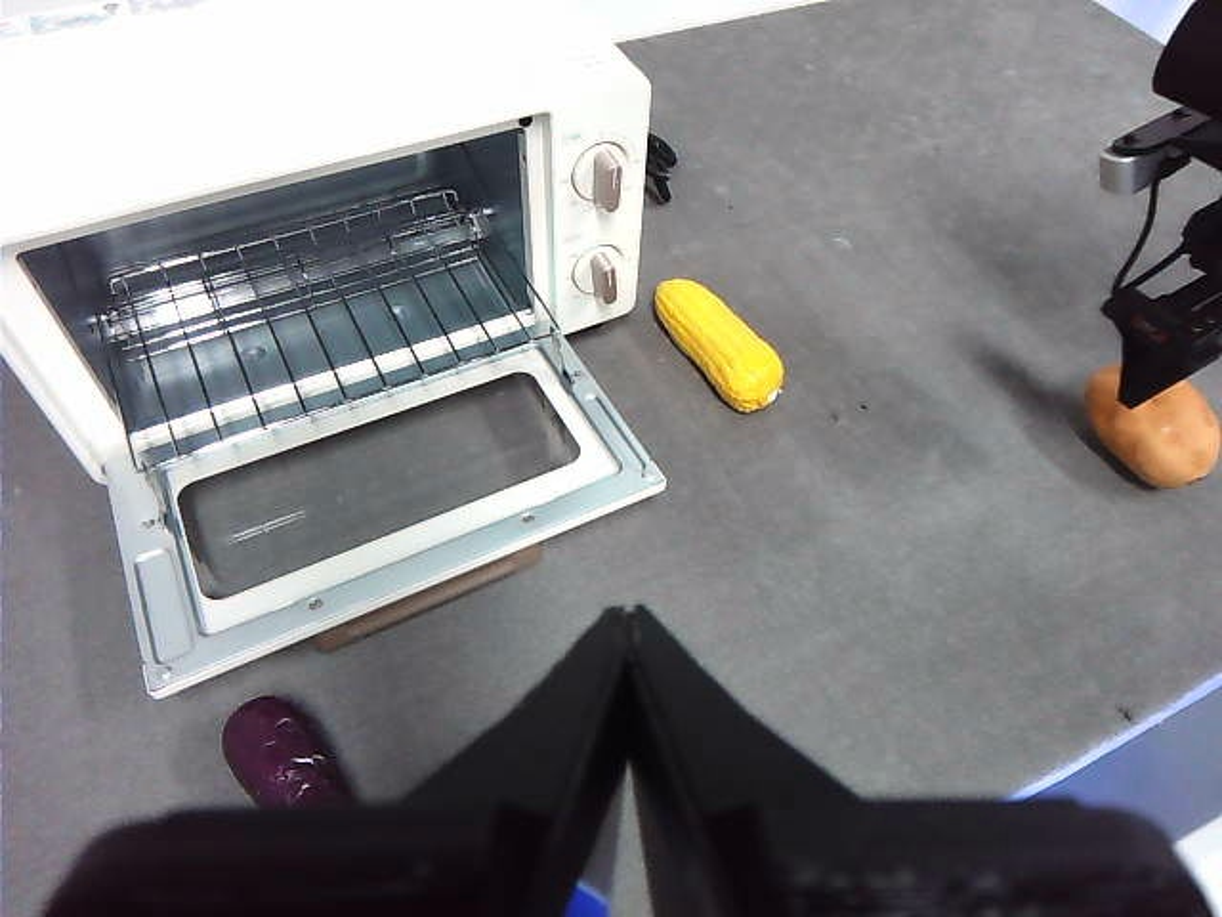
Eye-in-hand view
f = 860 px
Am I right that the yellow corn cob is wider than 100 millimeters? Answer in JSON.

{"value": false}

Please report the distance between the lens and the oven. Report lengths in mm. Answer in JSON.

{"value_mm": 618}

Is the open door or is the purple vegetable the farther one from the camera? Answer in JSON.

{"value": "open door"}

